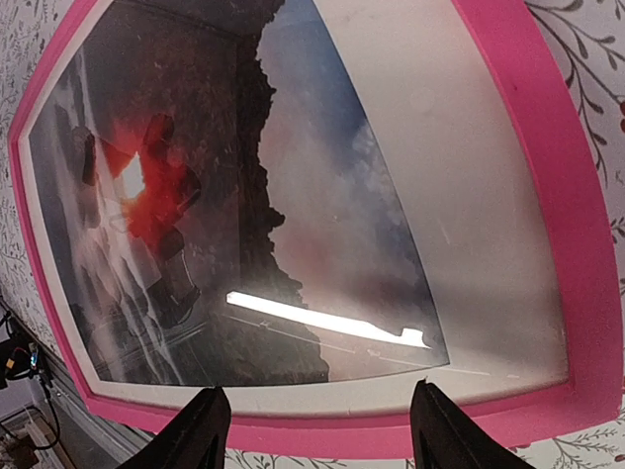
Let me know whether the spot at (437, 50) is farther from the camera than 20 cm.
nope
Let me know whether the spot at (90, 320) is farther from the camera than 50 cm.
nope
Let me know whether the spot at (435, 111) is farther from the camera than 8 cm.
yep
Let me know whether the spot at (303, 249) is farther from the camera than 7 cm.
yep
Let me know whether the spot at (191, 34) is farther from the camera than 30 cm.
nope
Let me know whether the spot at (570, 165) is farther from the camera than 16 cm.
nope
